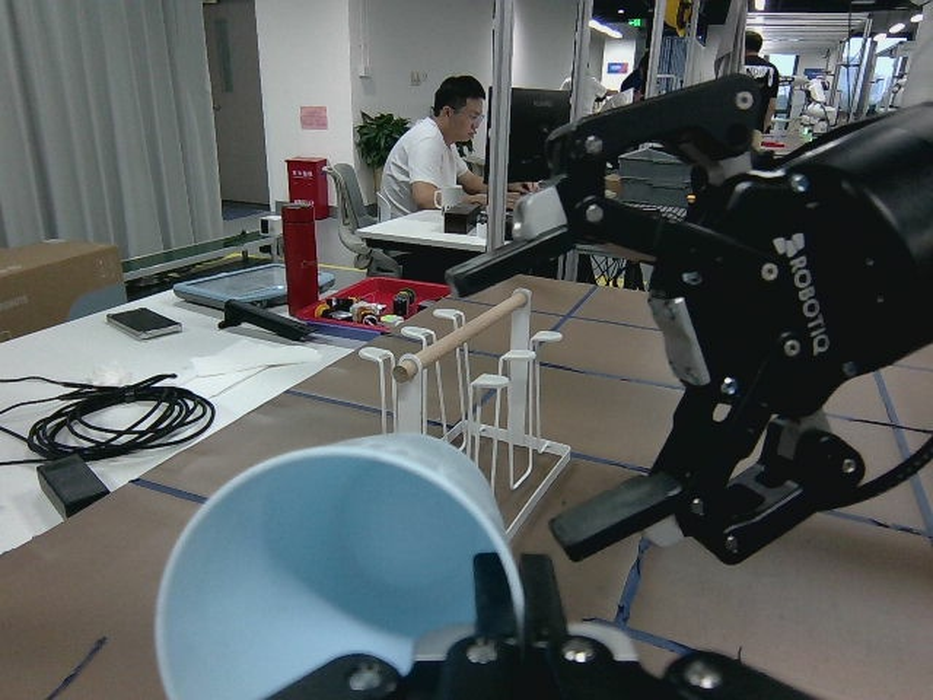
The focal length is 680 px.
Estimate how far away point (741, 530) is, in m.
0.22
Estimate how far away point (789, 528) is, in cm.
22.7
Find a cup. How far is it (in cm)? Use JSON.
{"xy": [336, 550], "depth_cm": 20.8}
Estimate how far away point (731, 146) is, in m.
0.20
